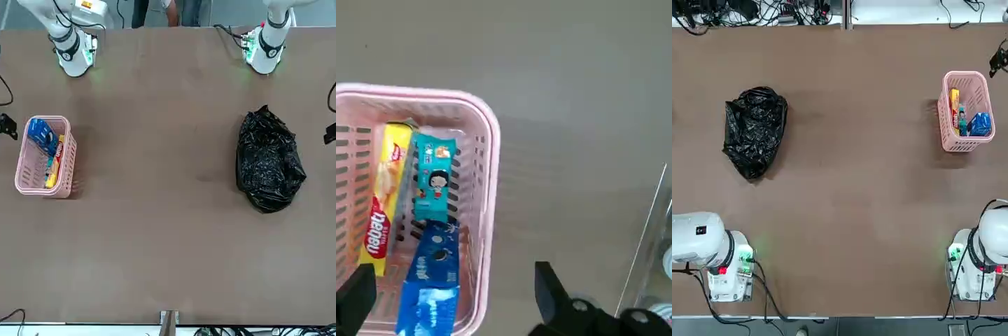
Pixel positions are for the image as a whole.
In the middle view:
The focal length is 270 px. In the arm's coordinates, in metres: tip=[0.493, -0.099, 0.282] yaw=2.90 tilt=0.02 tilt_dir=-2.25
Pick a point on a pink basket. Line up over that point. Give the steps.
Pink basket: at (486, 183)
Spot straight below the gripper: (466, 187)
Error right in the image ≈ 0.023 m
Error up in the image ≈ 0.028 m
Image right, in the arm's axes = (cos(yaw), sin(yaw)) = (cos(2.90), sin(2.90)) = (-0.971, 0.239)
Image up, in the arm's axes = (-sin(yaw), cos(yaw)) = (-0.239, -0.971)
Move = error right × image right + error up × image up = 0.023 × (-0.971, 0.239) + 0.028 × (-0.239, -0.971) = (-0.029, -0.022) m
Goal = tip + move = (0.493, -0.099) + (-0.029, -0.022) = (0.464, -0.121) m
Distance to move = √((-0.029)² + (-0.022)²) = 0.036 m
Lined up already (within 0.02 m)? 0.036 ≥ 0.02, so no
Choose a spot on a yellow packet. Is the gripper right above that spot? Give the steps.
Yellow packet: at (383, 218)
Spot straight below the gripper: (466, 187)
Error right in the image ≈ -0.102 m
Error up in the image ≈ -0.023 m
Image right, in the arm's axes = (cos(yaw), sin(yaw)) = (cos(2.90), sin(2.90)) = (-0.971, 0.239)
Image up, in the arm's axes = (-sin(yaw), cos(yaw)) = (-0.239, -0.971)
Move = error right × image right + error up × image up = -0.102 × (-0.971, 0.239) + (-0.023) × (-0.239, -0.971) = (0.105, -0.002) m
Goal = tip + move = (0.493, -0.099) + (0.105, -0.002) = (0.598, -0.101) m
Distance to move = √(0.105² + (-0.002)²) = 0.105 m
Lined up (within 0.02 m)? 0.105 ≥ 0.02, so no
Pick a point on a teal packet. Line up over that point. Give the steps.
Teal packet: at (433, 178)
Spot straight below the gripper: (466, 187)
Error right in the image ≈ -0.047 m
Error up in the image ≈ 0.019 m
Image right, in the arm's axes = (cos(yaw), sin(yaw)) = (cos(2.90), sin(2.90)) = (-0.971, 0.239)
Image up, in the arm's axes = (-sin(yaw), cos(yaw)) = (-0.239, -0.971)
Move = error right × image right + error up × image up = -0.047 × (-0.971, 0.239) + 0.019 × (-0.239, -0.971) = (0.041, -0.030) m
Goal = tip + move = (0.493, -0.099) + (0.041, -0.030) = (0.534, -0.129) m
Distance to move = √(0.041² + (-0.030)²) = 0.051 m
Lined up already (within 0.02 m)? 0.051 ≥ 0.02, so no
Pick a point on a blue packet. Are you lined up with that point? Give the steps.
Blue packet: at (430, 284)
Spot straight below the gripper: (466, 187)
Error right in the image ≈ -0.033 m
Error up in the image ≈ -0.068 m
Image right, in the arm's axes = (cos(yaw), sin(yaw)) = (cos(2.90), sin(2.90)) = (-0.971, 0.239)
Image up, in the arm's axes = (-sin(yaw), cos(yaw)) = (-0.239, -0.971)
Move = error right × image right + error up × image up = -0.033 × (-0.971, 0.239) + (-0.068) × (-0.239, -0.971) = (0.048, 0.058) m
Goal = tip + move = (0.493, -0.099) + (0.048, 0.058) = (0.541, -0.041) m
Distance to move = √(0.048² + 0.058²) = 0.075 m
Lined up (within 0.02 m)? 0.075 ≥ 0.02, so no
